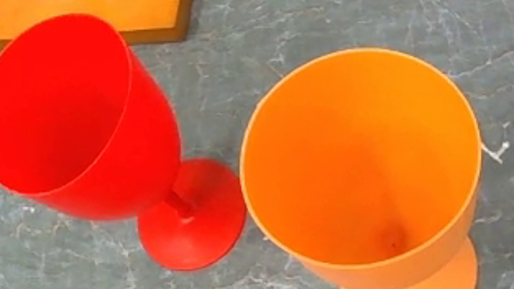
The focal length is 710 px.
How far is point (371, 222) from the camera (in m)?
0.346
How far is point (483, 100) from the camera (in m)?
0.402
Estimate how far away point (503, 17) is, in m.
0.412
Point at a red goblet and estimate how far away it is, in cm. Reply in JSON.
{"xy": [78, 145], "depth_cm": 36.7}
